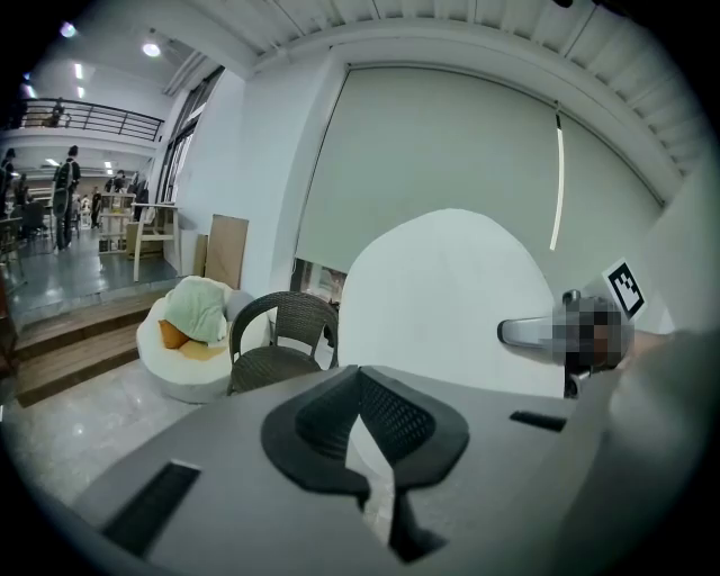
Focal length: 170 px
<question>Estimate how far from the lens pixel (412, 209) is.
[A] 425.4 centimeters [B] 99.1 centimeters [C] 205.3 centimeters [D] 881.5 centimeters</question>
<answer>[B]</answer>
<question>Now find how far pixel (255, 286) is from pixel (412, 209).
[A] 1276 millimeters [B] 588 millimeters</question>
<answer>[A]</answer>
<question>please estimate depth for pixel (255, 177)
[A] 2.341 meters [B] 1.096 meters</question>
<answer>[B]</answer>
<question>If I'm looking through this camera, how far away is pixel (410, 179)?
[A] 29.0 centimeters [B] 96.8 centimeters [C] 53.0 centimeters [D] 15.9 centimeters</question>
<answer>[B]</answer>
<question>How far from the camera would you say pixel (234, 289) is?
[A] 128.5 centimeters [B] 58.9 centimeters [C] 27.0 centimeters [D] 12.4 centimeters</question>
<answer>[A]</answer>
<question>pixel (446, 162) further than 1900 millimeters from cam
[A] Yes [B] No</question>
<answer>[B]</answer>
